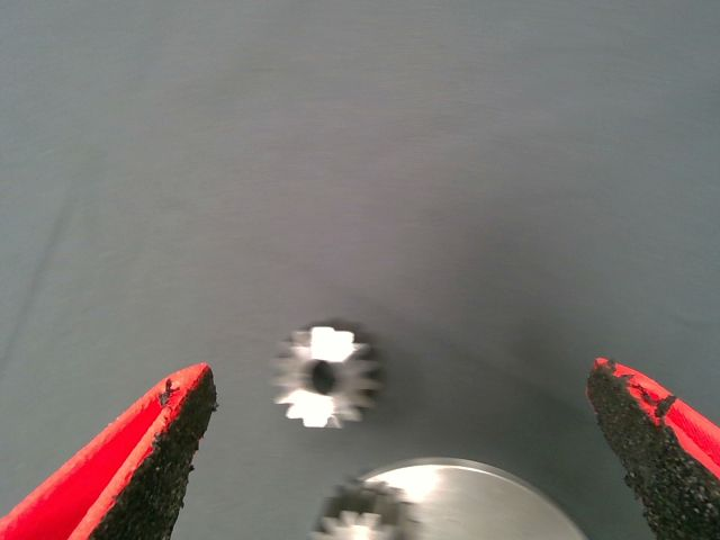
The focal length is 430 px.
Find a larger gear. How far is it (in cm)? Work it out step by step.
Position in the image: (329, 381)
Edges: (327, 326), (327, 426)
Size in the image = 426 − 326 = 100 px
True size ≈ 4.0 cm
Depth = focal length × true size / size in the image = 430 × 4.0 / 100 = 17.2 cm
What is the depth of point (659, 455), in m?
0.074
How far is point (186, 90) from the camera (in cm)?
20.8
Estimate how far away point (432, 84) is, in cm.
20.1
